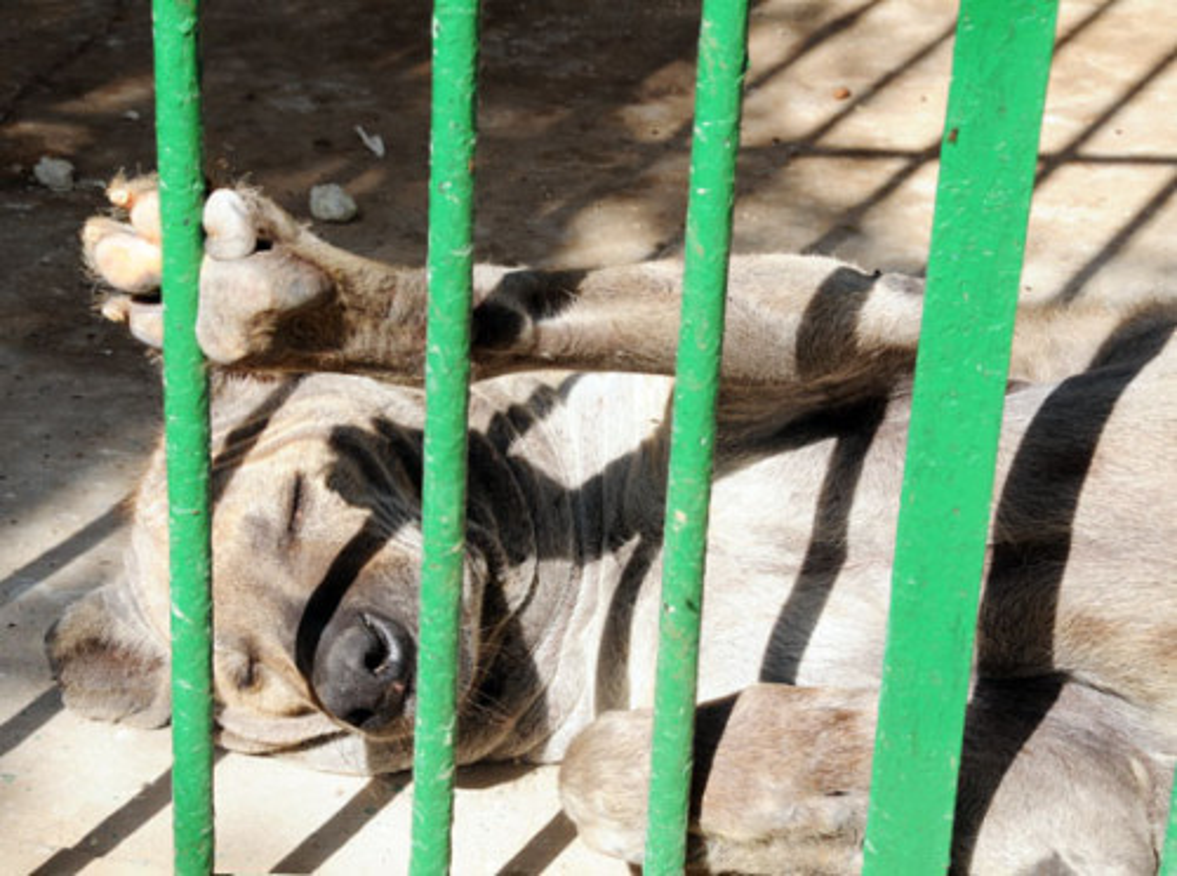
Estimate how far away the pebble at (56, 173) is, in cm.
559.8
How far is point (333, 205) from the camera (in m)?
5.445
